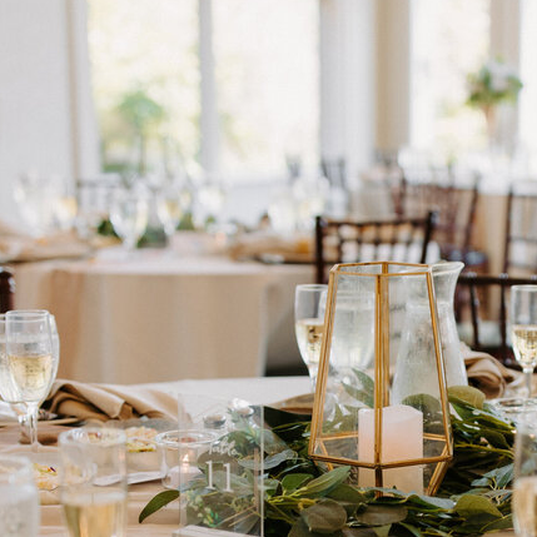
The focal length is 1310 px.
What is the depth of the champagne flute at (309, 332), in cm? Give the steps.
Opposite edges: (319, 284), (310, 382)
True size ≈ 14.1 cm
Size in the image = sqrt((319 - 310)^2 + (382 - 284)^2) = 98 px
Depth = focal length * true size / size in the image = 1310 * 14.1 / 98 = 188.5 cm
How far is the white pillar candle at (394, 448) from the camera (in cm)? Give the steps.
Opposite edges: (398, 404), (398, 490)
True size ≈ 9.4 cm
Size in the image = 490 - 404 = 86 px
Depth = focal length * true size / size in the image = 1310 * 9.4 / 86 = 143.2 cm
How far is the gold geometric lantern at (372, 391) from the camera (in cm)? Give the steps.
Opposite edges: (397, 262), (373, 486)
True size ≈ 25.1 cm
Size in the image = sqrt((397 - 373)^2 + (486 - 262)^2) = 225 px
Depth = focal length * true size / size in the image = 1310 * 25.1 / 225 = 146.1 cm
